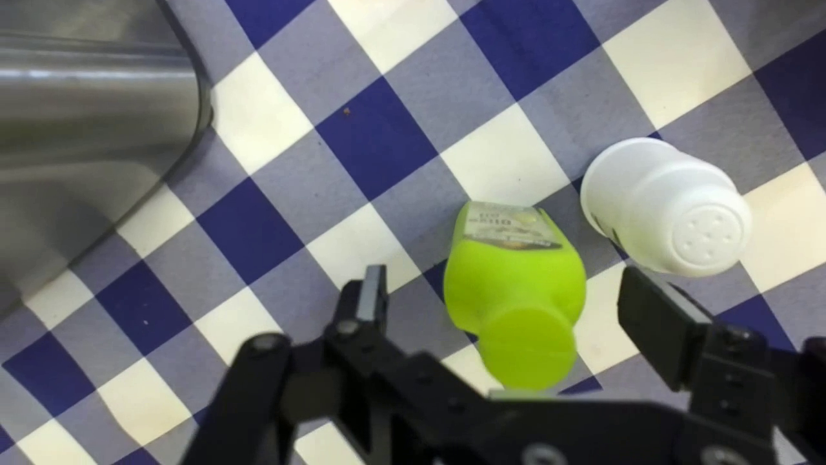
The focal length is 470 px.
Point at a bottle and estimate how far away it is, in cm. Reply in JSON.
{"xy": [515, 285], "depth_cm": 12.7}
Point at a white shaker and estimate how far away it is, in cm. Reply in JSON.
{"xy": [668, 206], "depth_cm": 14.6}
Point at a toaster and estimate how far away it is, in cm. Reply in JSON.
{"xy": [96, 129], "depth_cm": 16.6}
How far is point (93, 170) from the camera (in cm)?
17.3
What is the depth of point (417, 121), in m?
0.217
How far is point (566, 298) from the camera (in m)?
0.134
